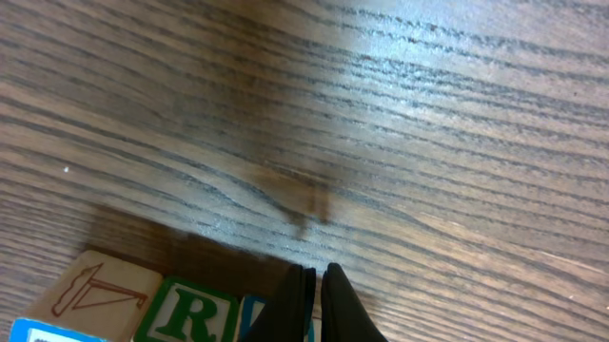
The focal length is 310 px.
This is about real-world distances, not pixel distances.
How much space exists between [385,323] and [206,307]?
0.074 metres

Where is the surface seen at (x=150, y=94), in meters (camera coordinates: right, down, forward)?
(-0.046, -0.023, 0.092)

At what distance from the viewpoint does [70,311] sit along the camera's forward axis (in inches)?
3.60

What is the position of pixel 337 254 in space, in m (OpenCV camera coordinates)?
(0.012, 0.031, 0.116)

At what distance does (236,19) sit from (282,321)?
7.7 centimetres

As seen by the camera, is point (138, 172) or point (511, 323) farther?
point (511, 323)

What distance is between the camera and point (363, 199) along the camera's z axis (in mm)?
107

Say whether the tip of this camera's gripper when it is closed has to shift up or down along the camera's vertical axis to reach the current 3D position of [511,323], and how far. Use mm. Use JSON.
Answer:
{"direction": "down", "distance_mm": 32}

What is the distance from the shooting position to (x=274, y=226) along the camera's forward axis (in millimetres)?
110

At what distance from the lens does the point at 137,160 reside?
3.93 inches

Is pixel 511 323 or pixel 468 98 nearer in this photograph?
pixel 468 98

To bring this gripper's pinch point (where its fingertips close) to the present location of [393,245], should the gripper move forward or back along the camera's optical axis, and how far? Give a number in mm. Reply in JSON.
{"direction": "forward", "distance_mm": 20}

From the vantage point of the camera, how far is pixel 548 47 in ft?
0.294

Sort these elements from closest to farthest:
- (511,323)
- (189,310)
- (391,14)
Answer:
1. (391,14)
2. (189,310)
3. (511,323)

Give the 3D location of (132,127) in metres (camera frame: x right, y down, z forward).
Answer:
(-0.054, -0.014, 0.096)

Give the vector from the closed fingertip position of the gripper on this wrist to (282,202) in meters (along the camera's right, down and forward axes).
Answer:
(-0.007, -0.023, 0.011)

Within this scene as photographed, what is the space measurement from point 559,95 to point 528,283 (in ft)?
0.246

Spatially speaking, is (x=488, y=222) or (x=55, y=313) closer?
(x=55, y=313)

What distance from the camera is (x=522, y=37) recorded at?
88 mm

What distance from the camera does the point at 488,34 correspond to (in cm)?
8.8

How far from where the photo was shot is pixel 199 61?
89 mm

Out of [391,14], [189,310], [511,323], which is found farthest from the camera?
[511,323]

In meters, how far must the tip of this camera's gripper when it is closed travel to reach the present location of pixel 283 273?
0.025

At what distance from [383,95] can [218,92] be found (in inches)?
1.96

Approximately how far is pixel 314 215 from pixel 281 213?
0.012 metres

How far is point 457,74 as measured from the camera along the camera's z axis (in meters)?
0.092

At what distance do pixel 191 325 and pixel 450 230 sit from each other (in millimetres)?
97
